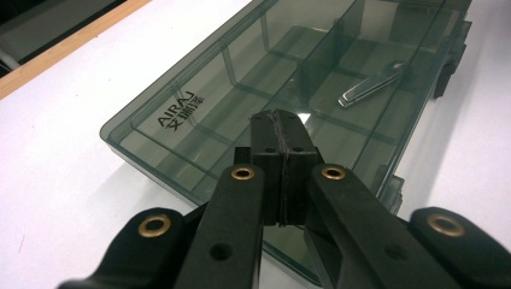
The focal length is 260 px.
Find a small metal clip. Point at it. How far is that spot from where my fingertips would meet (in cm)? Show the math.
Where the fingertips would meet: pixel (278, 149), depth: about 11.2 cm
Small metal clip: pixel (370, 84), depth: about 18.5 cm
Forward = object depth - fingertip depth = 18.5 - 11.2 = 7.3 cm
Right of the fingertips: about 7.2 cm
Down from the fingertips: about -4.4 cm
Total distance = sqrt(forward^2 + right^2 + down^2) = sqrt(7.3^2 + 7.2^2 + (-4.4)^2) = 11.2 cm
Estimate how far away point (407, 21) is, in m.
0.189
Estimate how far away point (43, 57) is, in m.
0.343
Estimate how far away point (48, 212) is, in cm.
16.8
